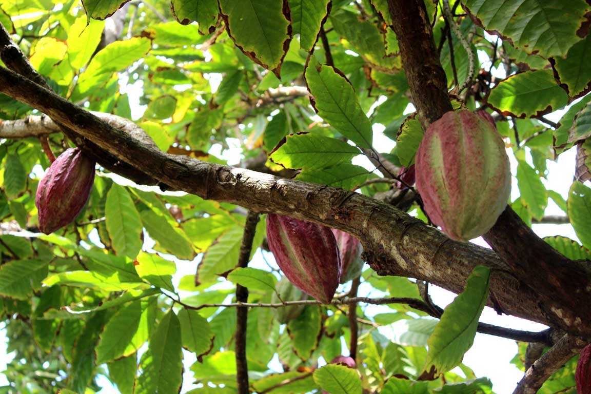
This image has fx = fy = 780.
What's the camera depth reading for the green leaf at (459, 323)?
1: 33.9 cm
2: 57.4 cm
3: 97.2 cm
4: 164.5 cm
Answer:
3: 97.2 cm
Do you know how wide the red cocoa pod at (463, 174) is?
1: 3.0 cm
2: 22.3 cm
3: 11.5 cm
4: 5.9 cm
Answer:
3: 11.5 cm
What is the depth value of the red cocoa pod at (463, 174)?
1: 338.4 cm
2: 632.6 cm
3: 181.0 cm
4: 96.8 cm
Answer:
4: 96.8 cm
